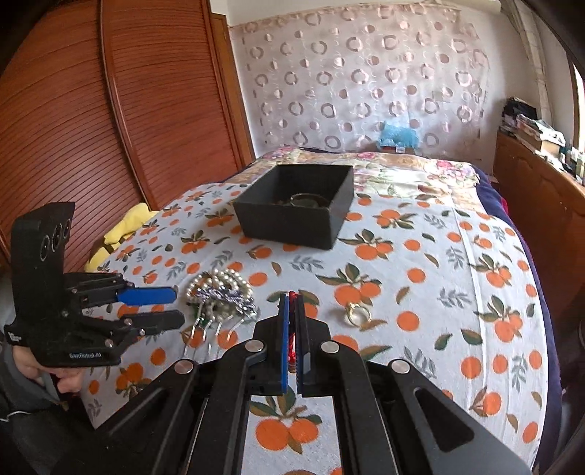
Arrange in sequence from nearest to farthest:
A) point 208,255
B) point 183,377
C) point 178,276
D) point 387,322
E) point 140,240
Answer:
point 183,377 → point 387,322 → point 178,276 → point 208,255 → point 140,240

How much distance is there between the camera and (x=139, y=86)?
636 mm

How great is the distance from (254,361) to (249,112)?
253.5cm

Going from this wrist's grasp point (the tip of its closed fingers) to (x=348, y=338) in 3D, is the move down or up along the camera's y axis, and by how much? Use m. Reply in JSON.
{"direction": "down", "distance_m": 0.040}

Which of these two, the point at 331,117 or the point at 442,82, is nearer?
the point at 442,82

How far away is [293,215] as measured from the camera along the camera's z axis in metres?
0.247

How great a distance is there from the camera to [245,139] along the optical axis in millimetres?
2207

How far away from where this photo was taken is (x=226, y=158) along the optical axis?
1.298 meters

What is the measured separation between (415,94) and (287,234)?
6.547ft

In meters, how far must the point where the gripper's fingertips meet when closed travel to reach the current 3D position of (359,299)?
0.097

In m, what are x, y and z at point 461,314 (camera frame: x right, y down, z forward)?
(0.159, 0.064, 0.159)

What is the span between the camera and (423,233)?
253mm

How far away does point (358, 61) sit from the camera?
1.379 metres

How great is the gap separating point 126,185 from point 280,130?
174.3 centimetres

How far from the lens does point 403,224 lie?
0.274 meters

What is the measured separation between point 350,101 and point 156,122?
161.3 cm

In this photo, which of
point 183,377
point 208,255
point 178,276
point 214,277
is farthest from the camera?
point 208,255

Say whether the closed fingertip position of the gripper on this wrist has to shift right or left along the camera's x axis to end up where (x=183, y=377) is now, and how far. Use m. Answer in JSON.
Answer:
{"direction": "left", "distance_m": 0.037}

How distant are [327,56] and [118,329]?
222.0 cm

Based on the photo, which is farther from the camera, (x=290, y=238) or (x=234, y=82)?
(x=234, y=82)

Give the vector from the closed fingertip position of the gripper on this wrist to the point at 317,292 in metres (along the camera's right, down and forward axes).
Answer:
(0.025, 0.009, 0.088)

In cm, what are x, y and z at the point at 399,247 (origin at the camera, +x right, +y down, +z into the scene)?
(12.5, 0.1, 24.3)

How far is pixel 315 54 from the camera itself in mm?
1455

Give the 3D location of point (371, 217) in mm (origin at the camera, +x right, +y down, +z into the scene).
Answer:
(110, -40, 296)

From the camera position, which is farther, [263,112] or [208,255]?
[263,112]

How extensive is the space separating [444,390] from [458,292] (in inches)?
4.03

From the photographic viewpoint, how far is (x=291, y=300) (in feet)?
0.380
